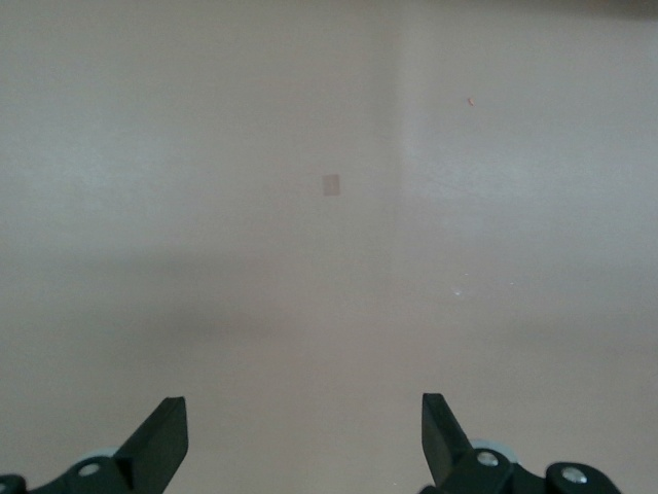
Roughly how much farther back than pixel (461, 469) is pixel (150, 273)?
A) 47.6 centimeters
B) 10.0 centimeters
C) 4.6 centimeters
D) 21.8 centimeters

A) 47.6 centimeters

I want to know how far pixel (500, 239) is from the camera.
A) 57.8 centimeters
B) 84.5 centimeters
C) 123.6 centimeters

A) 57.8 centimeters

distance from camera to pixel (169, 78)?
A) 54.4 centimeters
B) 37.2 centimeters

A) 54.4 centimeters

So how far away from us is pixel (605, 219) in this picture?
A) 115.3 centimeters
B) 57.5 centimeters

B) 57.5 centimeters

Tell me how far it is between pixel (461, 469) and pixel (77, 148).
A) 63.1 centimeters
B) 32.1 centimeters

A) 63.1 centimeters

What distance is pixel (442, 167) from the camera at?
A) 35.9 centimeters
B) 56.4 centimeters

B) 56.4 centimeters

